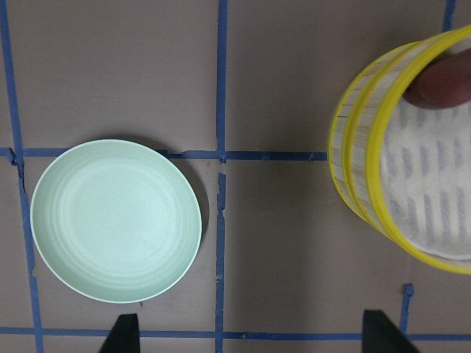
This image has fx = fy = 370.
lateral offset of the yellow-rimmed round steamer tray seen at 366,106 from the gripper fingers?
Right by 12.4cm
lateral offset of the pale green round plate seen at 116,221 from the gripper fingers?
Left by 14.3cm
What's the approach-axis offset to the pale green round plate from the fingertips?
29.6cm
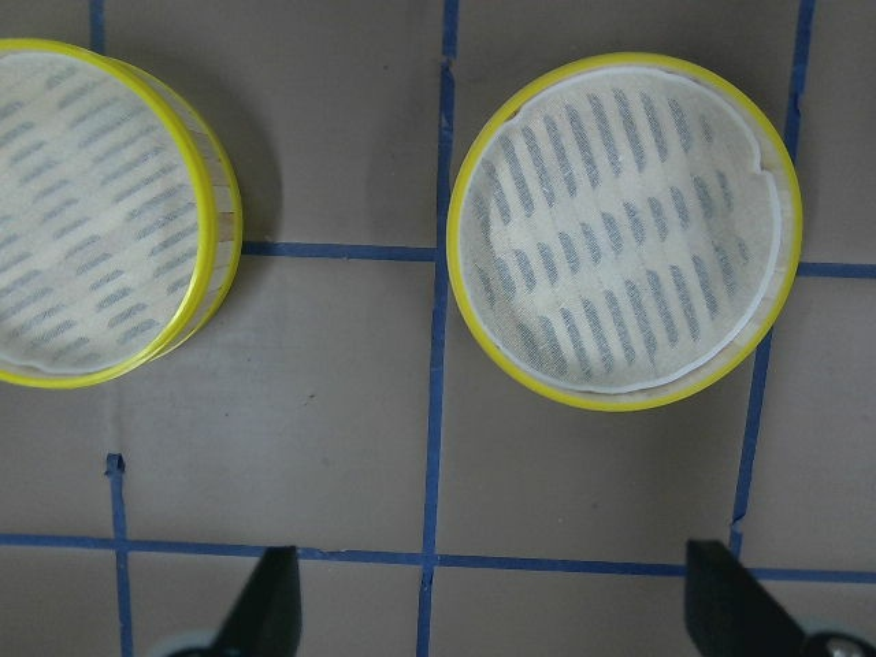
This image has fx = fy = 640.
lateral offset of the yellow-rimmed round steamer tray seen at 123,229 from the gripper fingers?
Left by 22.9cm
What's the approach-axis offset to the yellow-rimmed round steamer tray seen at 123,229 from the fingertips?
28.5cm
